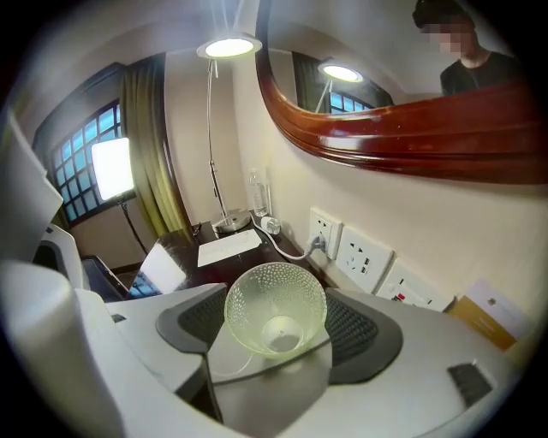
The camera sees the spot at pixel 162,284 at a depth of 27.4 centimeters.
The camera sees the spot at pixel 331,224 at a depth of 23.1 centimeters.
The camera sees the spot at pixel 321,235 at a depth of 26.3 centimeters.
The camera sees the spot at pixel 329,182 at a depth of 22.0 centimeters.
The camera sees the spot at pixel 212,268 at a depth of 33.1 centimeters.
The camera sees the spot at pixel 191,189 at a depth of 99.6 centimeters.
